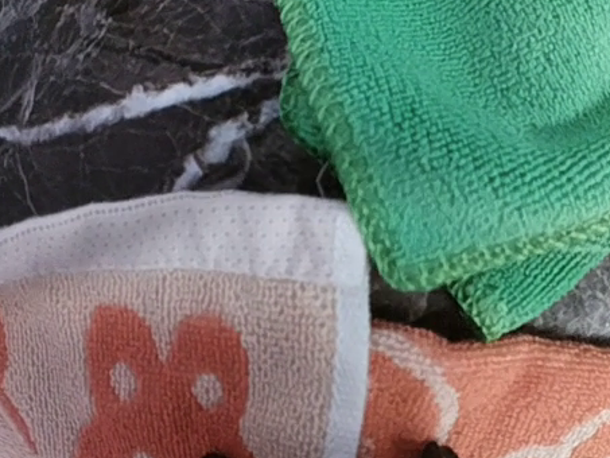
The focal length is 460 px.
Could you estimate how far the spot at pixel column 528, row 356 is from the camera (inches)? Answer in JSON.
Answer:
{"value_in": 3.4}
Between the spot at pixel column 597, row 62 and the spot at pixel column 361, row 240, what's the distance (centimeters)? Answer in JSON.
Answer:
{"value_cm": 5.1}
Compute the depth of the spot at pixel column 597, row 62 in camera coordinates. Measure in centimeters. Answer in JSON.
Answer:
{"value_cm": 6.2}
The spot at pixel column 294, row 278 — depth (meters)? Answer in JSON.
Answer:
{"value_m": 0.083}
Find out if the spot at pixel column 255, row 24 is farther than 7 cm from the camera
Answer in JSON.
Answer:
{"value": true}
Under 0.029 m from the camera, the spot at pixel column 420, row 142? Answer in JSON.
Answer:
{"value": false}
